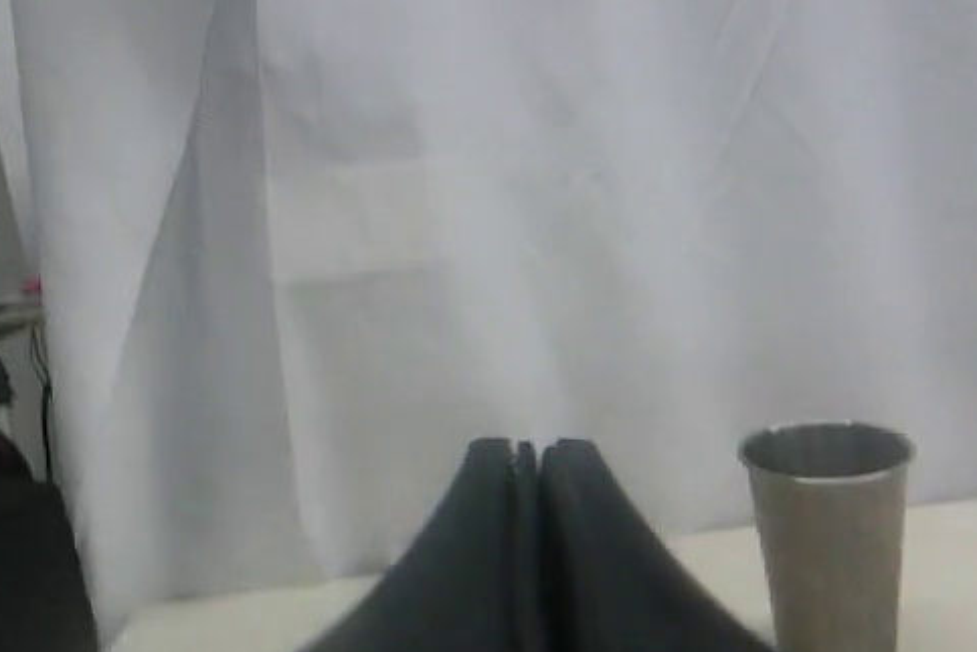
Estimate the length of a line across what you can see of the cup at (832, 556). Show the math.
Real span ≈ 6.9 cm
Edges: (763, 556), (901, 556)
Span in the image = 901 - 763 = 138 px
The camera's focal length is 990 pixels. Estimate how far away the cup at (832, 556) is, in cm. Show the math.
Distance = focal length × real span / span in the image = 990 × 6.9 / 138 = 49.5 cm
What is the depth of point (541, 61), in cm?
65.4
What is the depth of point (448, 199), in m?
0.666
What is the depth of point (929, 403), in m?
0.725
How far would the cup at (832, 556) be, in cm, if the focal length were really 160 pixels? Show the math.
Distance = focal length × real span / span in the image = 160 × 6.9 / 138 = 8.0 cm
